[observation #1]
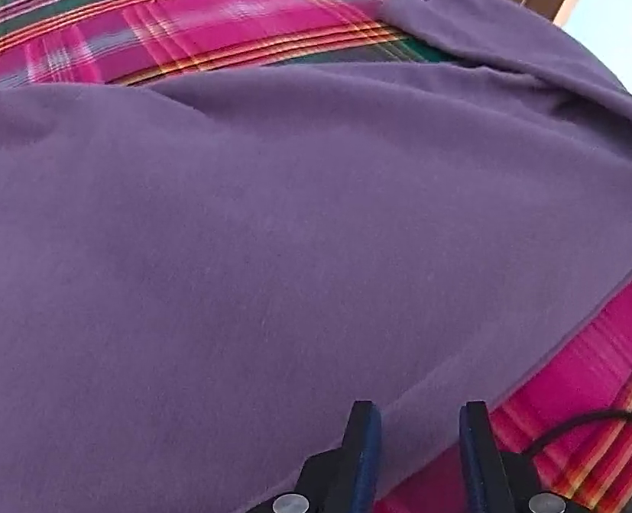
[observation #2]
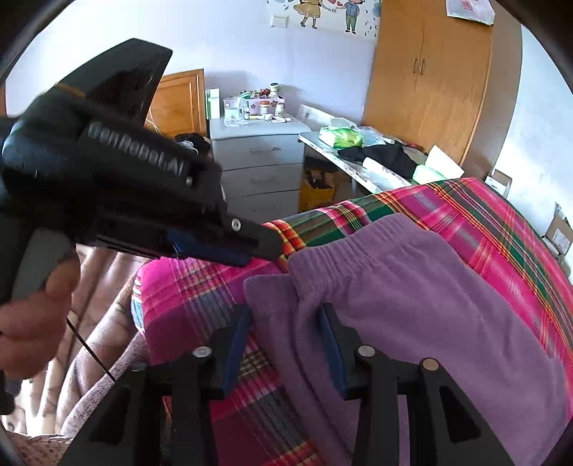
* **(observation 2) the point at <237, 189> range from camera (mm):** 910
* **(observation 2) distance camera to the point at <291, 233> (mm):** 184
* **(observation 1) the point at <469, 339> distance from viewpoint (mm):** 159
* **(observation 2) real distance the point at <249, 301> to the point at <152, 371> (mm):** 71
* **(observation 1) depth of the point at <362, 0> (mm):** 351
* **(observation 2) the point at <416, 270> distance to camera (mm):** 135
